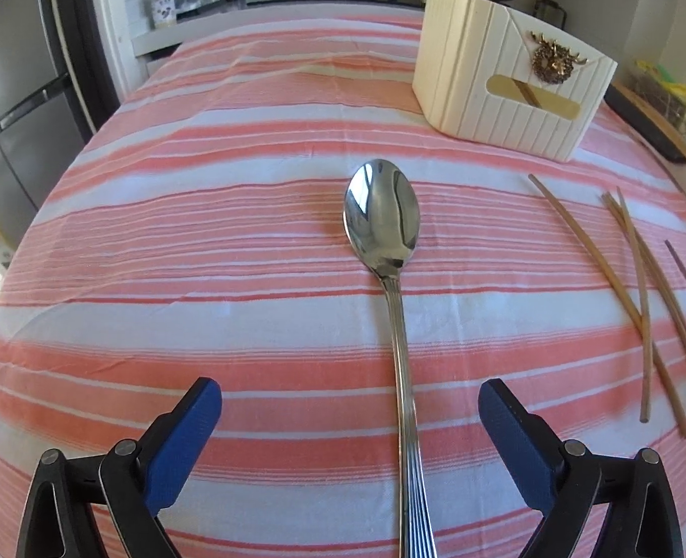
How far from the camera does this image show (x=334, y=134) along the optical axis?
21.9cm

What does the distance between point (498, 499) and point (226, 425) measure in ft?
0.383

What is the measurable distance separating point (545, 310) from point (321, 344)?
121 millimetres

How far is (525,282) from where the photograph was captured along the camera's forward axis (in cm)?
15.3

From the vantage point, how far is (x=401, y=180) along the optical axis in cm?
15.9

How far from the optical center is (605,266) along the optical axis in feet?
0.526

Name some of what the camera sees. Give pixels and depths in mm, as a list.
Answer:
- white ribbed utensil holder (507, 85): 182 mm
- steel spoon (397, 314): 139 mm

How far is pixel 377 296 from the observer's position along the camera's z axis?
0.475 feet

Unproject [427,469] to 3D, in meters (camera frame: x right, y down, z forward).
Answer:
(0.033, 0.074, 0.102)

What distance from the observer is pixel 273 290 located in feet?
0.475

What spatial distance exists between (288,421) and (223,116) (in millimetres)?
249

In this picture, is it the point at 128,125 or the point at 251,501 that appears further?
the point at 128,125

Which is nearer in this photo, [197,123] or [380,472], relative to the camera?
[380,472]

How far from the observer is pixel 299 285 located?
0.146m

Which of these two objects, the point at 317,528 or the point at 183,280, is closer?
the point at 317,528

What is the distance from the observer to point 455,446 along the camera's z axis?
10.7cm

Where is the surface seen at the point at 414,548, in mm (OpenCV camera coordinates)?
(27, 101, 82)

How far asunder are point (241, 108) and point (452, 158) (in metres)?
0.188
